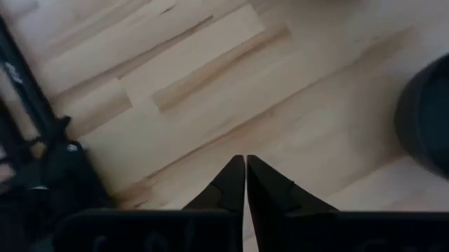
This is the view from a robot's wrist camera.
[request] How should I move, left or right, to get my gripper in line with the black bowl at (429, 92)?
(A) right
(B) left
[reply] A
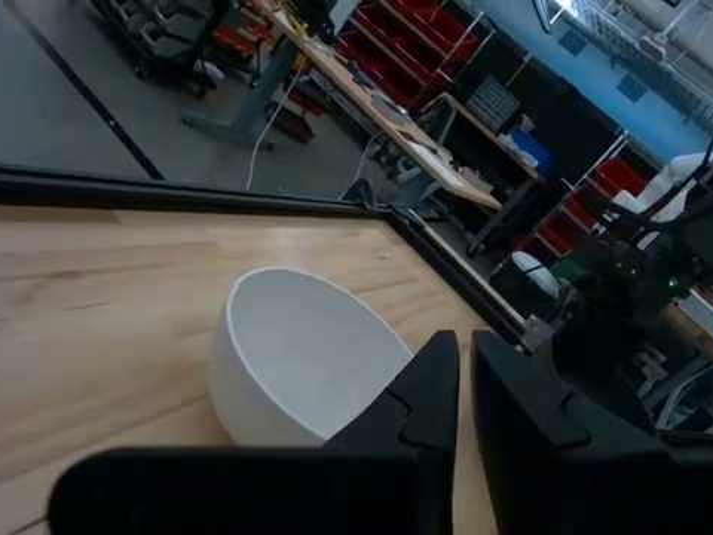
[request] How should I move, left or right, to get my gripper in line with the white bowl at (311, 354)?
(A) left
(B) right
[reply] A
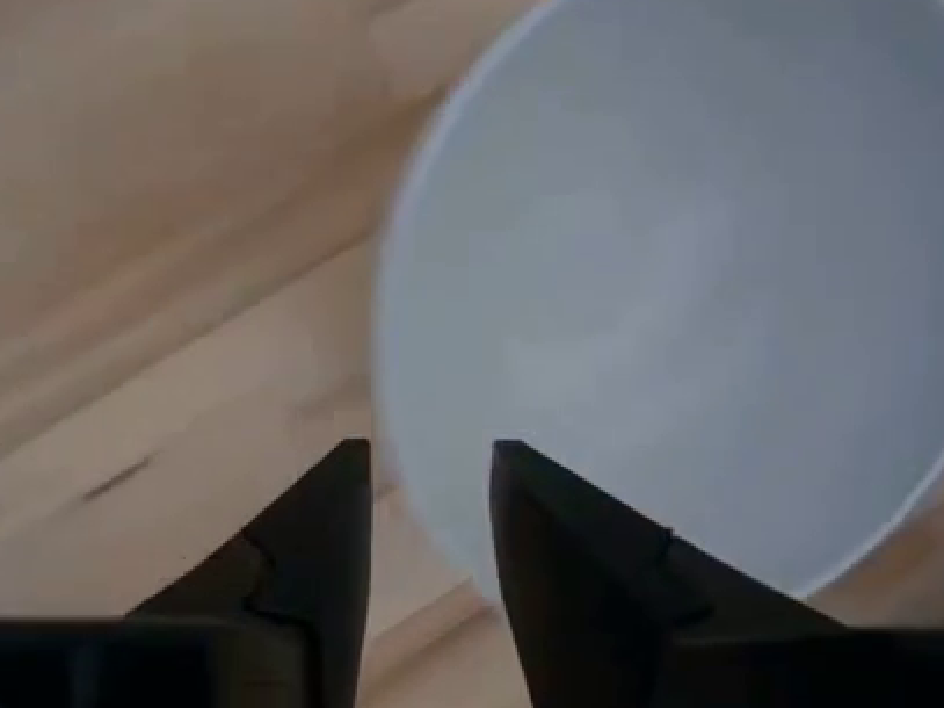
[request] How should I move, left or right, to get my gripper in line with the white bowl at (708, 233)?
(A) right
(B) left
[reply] A
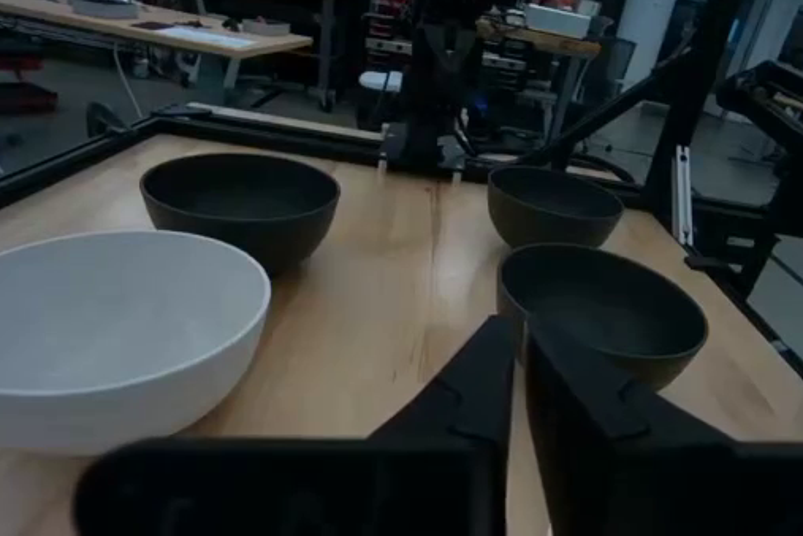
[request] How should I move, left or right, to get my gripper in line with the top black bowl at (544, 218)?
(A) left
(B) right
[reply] B
